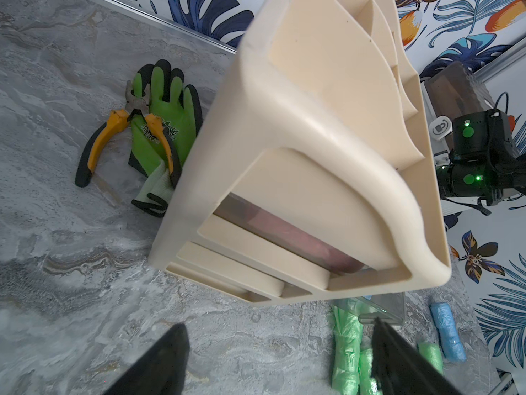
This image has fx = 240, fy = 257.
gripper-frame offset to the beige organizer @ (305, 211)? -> 1.2 centimetres right, 2.9 centimetres up and 4.5 centimetres forward.
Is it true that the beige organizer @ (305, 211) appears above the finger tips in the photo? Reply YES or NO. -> YES.
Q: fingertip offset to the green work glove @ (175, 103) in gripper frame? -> 16.1 centimetres left, 5.0 centimetres up and 32.2 centimetres forward.
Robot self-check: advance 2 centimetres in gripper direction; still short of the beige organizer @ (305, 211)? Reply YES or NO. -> YES.
